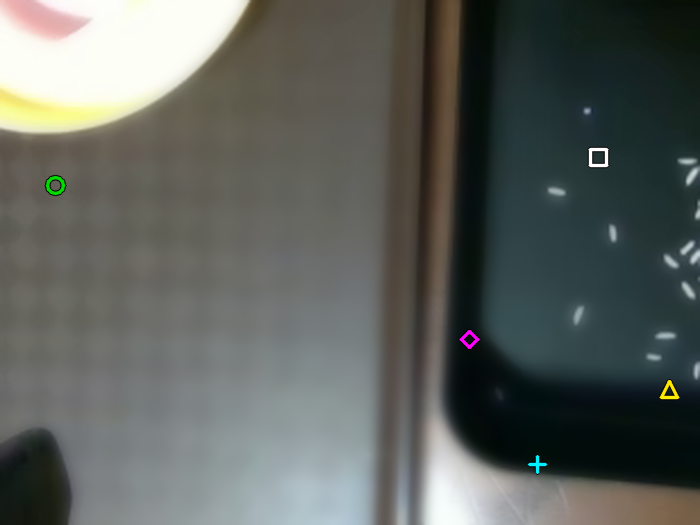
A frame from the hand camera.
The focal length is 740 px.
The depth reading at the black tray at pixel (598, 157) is 26.7 cm.
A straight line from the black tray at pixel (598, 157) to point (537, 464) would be 11.3 cm long.
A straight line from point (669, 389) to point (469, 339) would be 7.6 cm long.
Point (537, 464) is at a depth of 25.0 cm.
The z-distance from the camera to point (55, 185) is 31.8 cm.
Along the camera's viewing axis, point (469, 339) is 28.0 cm out.
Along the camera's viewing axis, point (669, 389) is 26.7 cm out.
